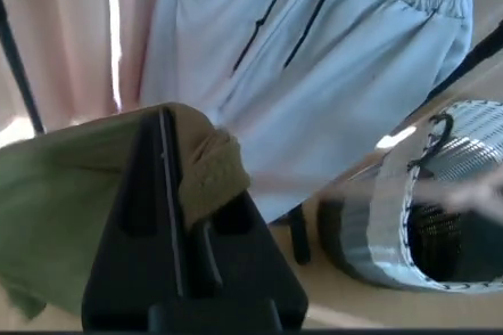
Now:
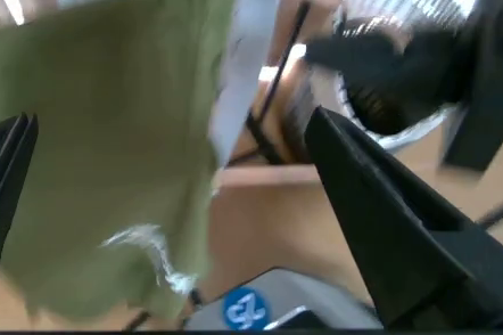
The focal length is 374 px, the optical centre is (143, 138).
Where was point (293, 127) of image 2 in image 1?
[334, 214]
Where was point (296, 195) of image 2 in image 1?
[306, 281]
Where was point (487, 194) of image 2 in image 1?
out of view
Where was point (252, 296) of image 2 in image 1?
out of view
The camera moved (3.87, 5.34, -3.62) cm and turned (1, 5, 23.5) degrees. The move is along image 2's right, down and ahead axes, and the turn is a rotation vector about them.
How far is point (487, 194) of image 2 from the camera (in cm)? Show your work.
Match in image 1: out of view, so can't triangulate
Depth by eye ≈ 107.7 cm
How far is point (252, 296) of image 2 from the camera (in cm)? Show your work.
Match in image 1: out of view, so can't triangulate
Depth by eye ≈ 89.3 cm
